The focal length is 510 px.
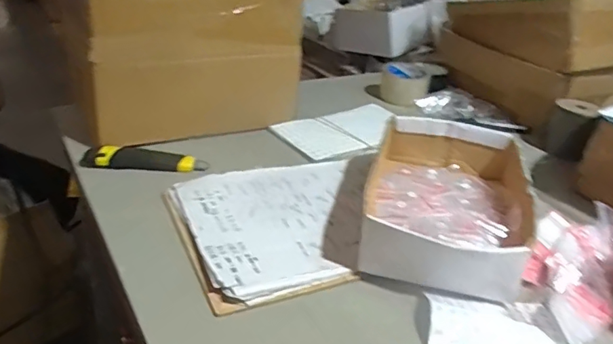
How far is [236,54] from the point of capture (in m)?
0.733

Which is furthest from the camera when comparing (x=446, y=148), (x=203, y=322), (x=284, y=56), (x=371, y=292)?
(x=284, y=56)

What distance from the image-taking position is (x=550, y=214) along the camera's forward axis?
2.004 feet

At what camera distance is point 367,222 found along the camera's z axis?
0.487m

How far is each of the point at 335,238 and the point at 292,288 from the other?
9.2 cm

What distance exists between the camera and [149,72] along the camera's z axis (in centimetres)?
71.7

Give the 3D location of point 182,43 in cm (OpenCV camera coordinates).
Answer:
(-17.1, -17.8, 69.4)

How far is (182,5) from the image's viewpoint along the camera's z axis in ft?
2.164

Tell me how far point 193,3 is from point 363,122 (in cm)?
35.3

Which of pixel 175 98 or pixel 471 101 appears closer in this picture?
pixel 175 98

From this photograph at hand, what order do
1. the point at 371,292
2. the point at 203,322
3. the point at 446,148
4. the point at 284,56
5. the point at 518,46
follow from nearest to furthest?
the point at 203,322 → the point at 371,292 → the point at 446,148 → the point at 284,56 → the point at 518,46

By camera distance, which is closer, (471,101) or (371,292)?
(371,292)

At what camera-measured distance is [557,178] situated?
77.5 cm

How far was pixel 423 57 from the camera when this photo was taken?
1.064 m

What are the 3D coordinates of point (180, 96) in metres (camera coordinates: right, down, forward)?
(-0.190, -0.114, 0.762)

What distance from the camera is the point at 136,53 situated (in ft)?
2.256

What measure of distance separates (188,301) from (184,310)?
0.039 feet

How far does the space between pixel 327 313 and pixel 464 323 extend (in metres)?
0.122

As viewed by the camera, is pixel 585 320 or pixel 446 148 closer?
pixel 585 320

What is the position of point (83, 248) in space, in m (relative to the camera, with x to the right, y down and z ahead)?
(-0.482, 0.165, 1.093)

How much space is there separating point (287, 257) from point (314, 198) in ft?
0.414

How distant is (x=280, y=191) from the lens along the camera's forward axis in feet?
2.037

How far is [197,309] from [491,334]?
0.262 m
